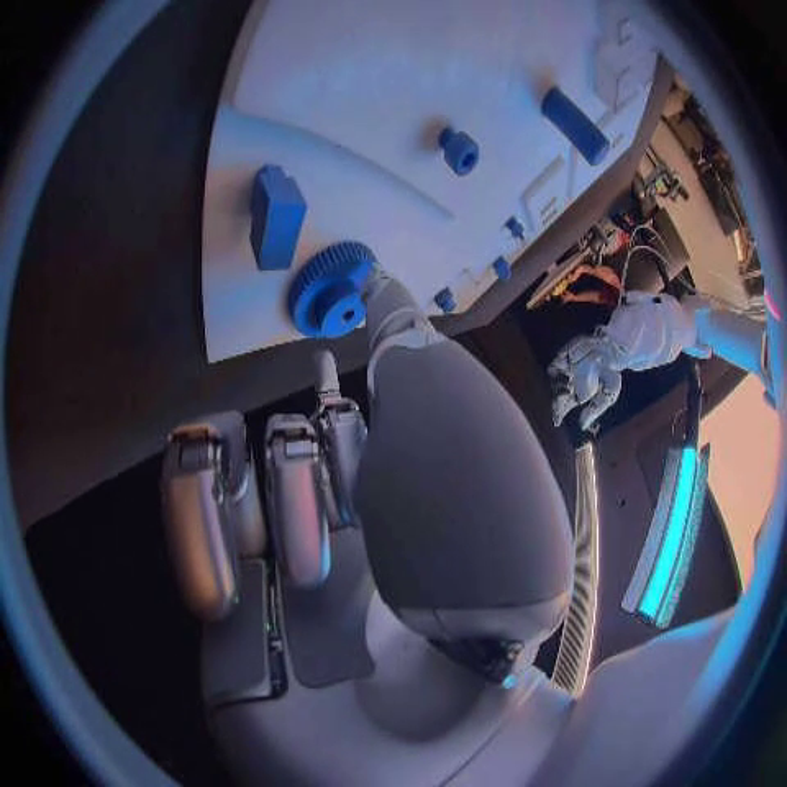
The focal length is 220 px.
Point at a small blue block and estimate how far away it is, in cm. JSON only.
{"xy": [277, 200], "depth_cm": 5.1}
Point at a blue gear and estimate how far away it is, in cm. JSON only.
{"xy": [323, 302], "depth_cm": 11.7}
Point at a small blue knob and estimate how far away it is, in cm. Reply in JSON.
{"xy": [459, 151], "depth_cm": 6.4}
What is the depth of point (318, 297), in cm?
11.7
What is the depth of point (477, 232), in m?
0.172
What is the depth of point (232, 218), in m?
0.063
